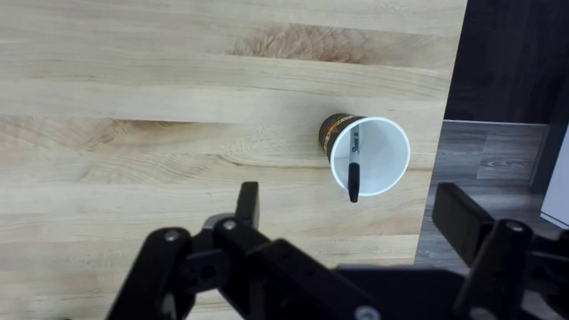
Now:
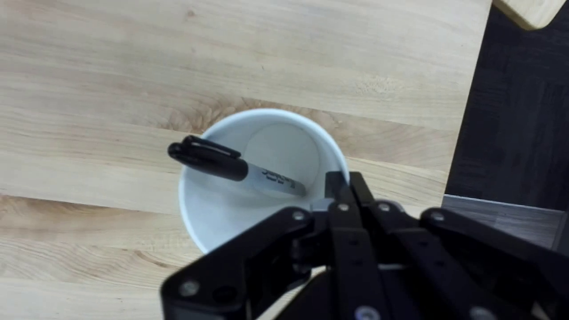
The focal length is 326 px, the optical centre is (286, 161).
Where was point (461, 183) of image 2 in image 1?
[454, 108]
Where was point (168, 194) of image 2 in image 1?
[238, 108]
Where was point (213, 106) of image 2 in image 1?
[268, 33]
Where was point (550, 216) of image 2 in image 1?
[534, 130]
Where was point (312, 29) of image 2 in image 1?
out of view
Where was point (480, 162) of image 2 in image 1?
[471, 85]
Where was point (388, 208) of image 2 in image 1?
on the gripper
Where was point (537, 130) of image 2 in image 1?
[523, 50]
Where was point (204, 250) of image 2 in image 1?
moved
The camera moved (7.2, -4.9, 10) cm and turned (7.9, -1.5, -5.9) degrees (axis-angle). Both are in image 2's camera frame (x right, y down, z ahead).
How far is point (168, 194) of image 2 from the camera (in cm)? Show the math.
Match in image 1: (238, 108)
Lens distortion: small
Without the rotation = (238, 108) rotated by (-7.9, 1.5, 5.9) degrees = (251, 149)
Shift in x = 251 - 168 = 83 px
Pixels from centre = 251 - 286 = -35 px
Depth = (focal length * move right - pixels from centre * move ahead) / shift = (326 * 7.2 - (-35) * 10) / 83 = (2347.2 - (-350)) / 83 = 2697.2 / 83 = 32.5 cm
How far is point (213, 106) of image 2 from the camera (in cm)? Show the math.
Match in image 1: (268, 33)
Lens distortion: small
Without the rotation = (268, 33) rotated by (-7.9, 1.5, 5.9) degrees = (288, 82)
Shift in x = 288 - 213 = 75 px
Pixels from centre = 288 - 286 = 2 px
Depth = (focal length * move right - pixels from centre * move ahead) / shift = (326 * 7.2 - 2 * 10) / 75 = (2347.2 - 20) / 75 = 2327.2 / 75 = 31.0 cm
